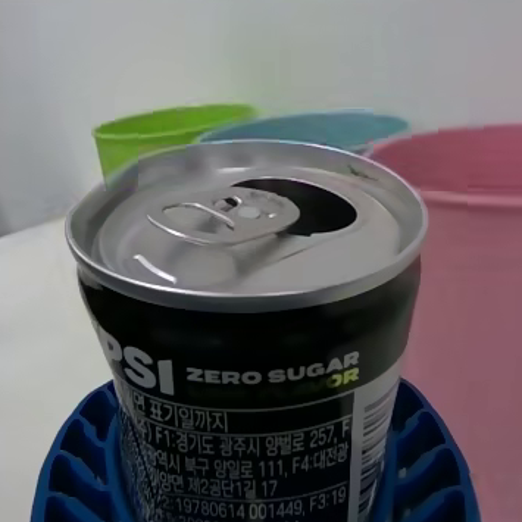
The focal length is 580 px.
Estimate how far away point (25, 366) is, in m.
0.58
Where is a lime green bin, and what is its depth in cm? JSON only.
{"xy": [116, 143], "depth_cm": 51.8}
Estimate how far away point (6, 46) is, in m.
1.07
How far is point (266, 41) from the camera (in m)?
0.57
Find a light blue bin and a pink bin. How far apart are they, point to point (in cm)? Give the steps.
Light blue bin: pixel (352, 130), depth ≈ 49.2 cm
Pink bin: pixel (512, 324), depth ≈ 26.0 cm
Offset across the image ≈ 11.8 cm
Depth offset = 49.2 - 26.0 = 23.2 cm
Total distance = sqrt(offset across the image^2 + depth offset^2) = sqrt(11.8^2 + 23.2^2) = 26.0 cm
